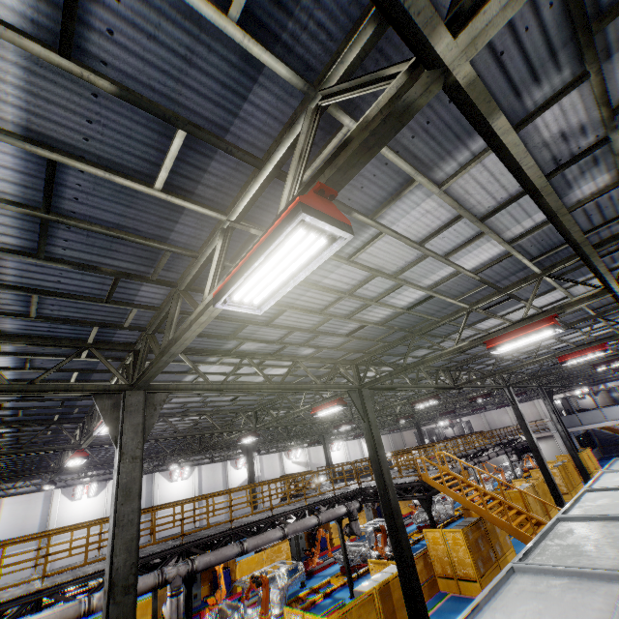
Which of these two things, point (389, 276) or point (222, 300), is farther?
point (389, 276)

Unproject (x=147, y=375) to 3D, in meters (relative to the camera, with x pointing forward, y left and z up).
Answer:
(5.95, 3.11, -1.27)

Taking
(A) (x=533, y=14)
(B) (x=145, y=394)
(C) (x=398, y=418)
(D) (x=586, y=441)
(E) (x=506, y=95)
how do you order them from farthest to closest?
(D) (x=586, y=441) > (C) (x=398, y=418) > (B) (x=145, y=394) > (E) (x=506, y=95) > (A) (x=533, y=14)

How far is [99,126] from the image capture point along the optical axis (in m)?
2.98

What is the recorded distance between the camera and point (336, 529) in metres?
23.9

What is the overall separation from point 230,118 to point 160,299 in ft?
12.4

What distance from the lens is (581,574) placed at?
301 centimetres

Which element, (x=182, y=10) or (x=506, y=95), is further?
(x=506, y=95)

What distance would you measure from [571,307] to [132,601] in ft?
34.6

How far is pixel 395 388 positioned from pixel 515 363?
11.3 metres

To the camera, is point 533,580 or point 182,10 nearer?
point 182,10

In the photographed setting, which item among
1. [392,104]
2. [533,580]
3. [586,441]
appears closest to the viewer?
[392,104]

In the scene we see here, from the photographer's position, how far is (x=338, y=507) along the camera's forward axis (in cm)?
1580

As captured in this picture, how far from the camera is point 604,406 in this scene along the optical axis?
3634 centimetres

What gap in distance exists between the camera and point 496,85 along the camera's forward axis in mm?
3352

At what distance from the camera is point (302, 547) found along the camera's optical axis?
22.9 m

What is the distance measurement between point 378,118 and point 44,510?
37.5m

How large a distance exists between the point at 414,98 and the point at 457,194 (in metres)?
3.13

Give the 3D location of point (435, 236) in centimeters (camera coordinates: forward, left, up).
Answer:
(553, -226, 131)

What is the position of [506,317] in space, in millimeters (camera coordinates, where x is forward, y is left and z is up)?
(10867, -6911, -289)

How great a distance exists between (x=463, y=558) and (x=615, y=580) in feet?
44.4

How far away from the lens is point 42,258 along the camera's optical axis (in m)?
4.26

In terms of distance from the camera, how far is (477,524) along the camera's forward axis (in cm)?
1409
